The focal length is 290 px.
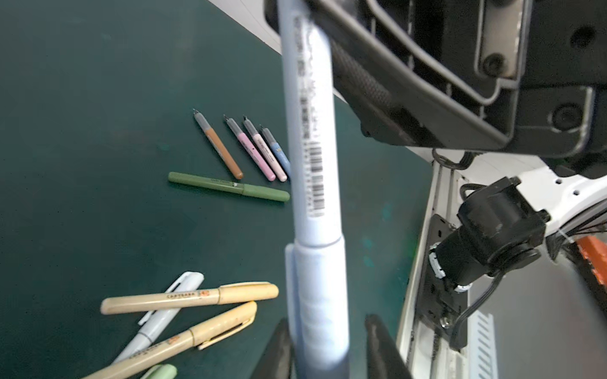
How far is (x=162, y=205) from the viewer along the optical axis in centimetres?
30.9

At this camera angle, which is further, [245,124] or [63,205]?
[245,124]

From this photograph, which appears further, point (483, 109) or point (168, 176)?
point (168, 176)

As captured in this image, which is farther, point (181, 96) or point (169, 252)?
point (181, 96)

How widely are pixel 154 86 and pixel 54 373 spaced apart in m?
0.324

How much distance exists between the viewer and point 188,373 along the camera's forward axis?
0.772ft

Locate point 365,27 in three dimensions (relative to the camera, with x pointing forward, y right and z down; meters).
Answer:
(0.060, 0.014, -0.033)

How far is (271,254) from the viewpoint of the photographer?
0.323 metres

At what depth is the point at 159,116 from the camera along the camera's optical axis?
38.5cm

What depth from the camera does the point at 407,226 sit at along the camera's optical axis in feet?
1.465

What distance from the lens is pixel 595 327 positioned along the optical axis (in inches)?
18.79

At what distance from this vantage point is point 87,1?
1.546 ft

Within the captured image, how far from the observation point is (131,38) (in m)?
0.460

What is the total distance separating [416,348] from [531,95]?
31.0cm

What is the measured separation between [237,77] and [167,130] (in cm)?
19.0

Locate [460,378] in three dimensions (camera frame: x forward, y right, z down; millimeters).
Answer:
(317, 175, 195)

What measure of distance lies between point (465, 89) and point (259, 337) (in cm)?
25.7
